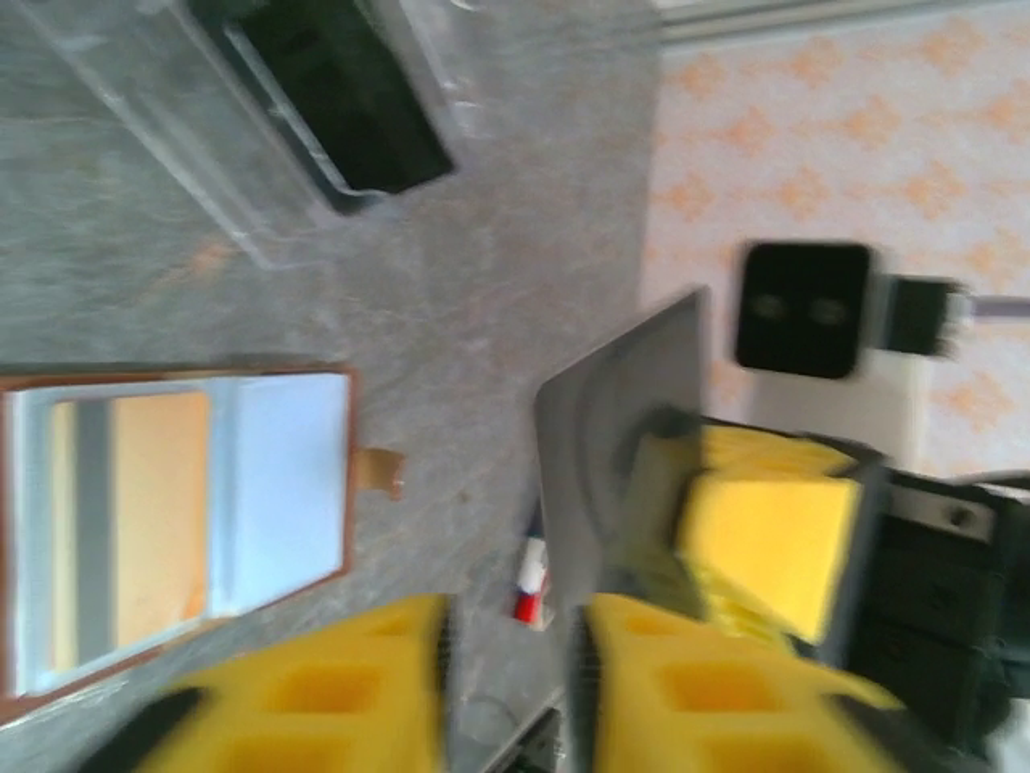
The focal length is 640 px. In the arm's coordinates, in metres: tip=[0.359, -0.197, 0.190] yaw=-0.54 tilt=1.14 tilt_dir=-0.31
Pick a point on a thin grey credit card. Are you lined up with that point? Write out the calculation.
Thin grey credit card: pixel (620, 435)
Going straight down, the gripper lands: left of the picture
Error right in the picture ≈ 0.027 m
Error up in the picture ≈ 0.022 m
Picture right, in the arm's axes = (cos(yaw), sin(yaw)) = (cos(-0.54), sin(-0.54)) = (0.858, -0.514)
Picture up, in the arm's axes = (-sin(yaw), cos(yaw)) = (0.514, 0.858)
Move = error right · picture right + error up · picture up = 0.027 · (0.858, -0.514) + 0.022 · (0.514, 0.858) = (0.034, 0.005) m
Goal = tip + move = (0.359, -0.197) + (0.034, 0.005) = (0.393, -0.192) m
Distance to move = √(0.034² + 0.005²) = 0.034 m
Lined up (within 0.02 m)? 0.034 ≥ 0.02, so no
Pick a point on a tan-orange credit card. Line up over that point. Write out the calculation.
Tan-orange credit card: pixel (142, 525)
Going straight down, the gripper lands: left of the picture
Error right in the picture ≈ 0.046 m
Error up in the picture ≈ -0.038 m
Picture right, in the arm's axes = (cos(yaw), sin(yaw)) = (cos(-0.54), sin(-0.54)) = (0.858, -0.514)
Picture up, in the arm's axes = (-sin(yaw), cos(yaw)) = (0.514, 0.858)
Move = error right · picture right + error up · picture up = 0.046 · (0.858, -0.514) + (-0.038) · (0.514, 0.858) = (0.020, -0.056) m
Goal = tip + move = (0.359, -0.197) + (0.020, -0.056) = (0.379, -0.253) m
Distance to move = √(0.020² + (-0.056)²) = 0.059 m
Lined up before moving (within 0.02 m)? 0.059 ≥ 0.02, so no
